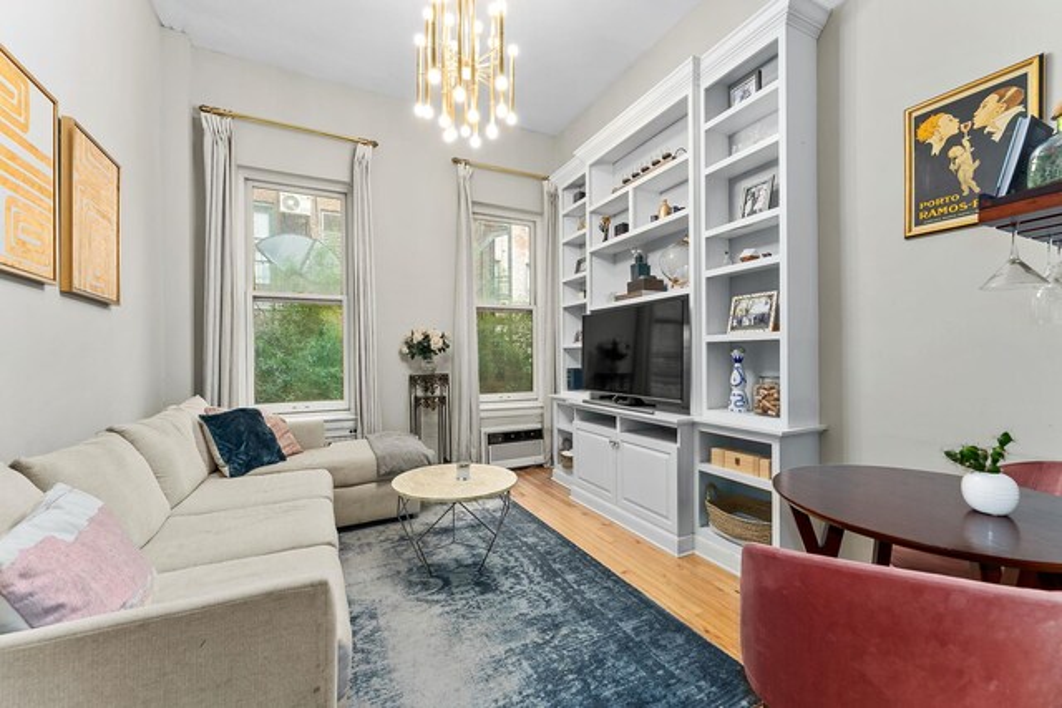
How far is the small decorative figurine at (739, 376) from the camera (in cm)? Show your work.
Opposite edges: (738, 348), (738, 412)
Actual span ≈ 38.1 cm
Span in pixels = 412 − 348 = 64 px
Focal length ≈ 450 px
Depth = focal length × actual span ÷ span in pixels = 450 × 38.1 ÷ 64 = 267.9 cm
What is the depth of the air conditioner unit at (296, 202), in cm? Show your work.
Opposite edges: (279, 201), (313, 206)
Actual span ≈ 29.8 cm
Span in pixels = √((313 − 279)² + (206 − 201)²) = 34 px
Depth = focal length × actual span ÷ span in pixels = 450 × 29.8 ÷ 34 = 394.4 cm
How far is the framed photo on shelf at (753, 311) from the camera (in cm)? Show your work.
Opposite edges: (729, 311), (778, 311)
Actual span ≈ 28.3 cm
Span in pixels = 778 − 729 = 49 px
Depth = focal length × actual span ÷ span in pixels = 450 × 28.3 ÷ 49 = 259.9 cm
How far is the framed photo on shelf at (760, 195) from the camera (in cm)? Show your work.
Opposite edges: (775, 174), (740, 217)
Actual span ≈ 31.6 cm
Span in pixels = √((775 − 740)² + (217 − 174)²) = 55 px
Depth = focal length × actual span ÷ span in pixels = 450 × 31.6 ÷ 55 = 258.5 cm
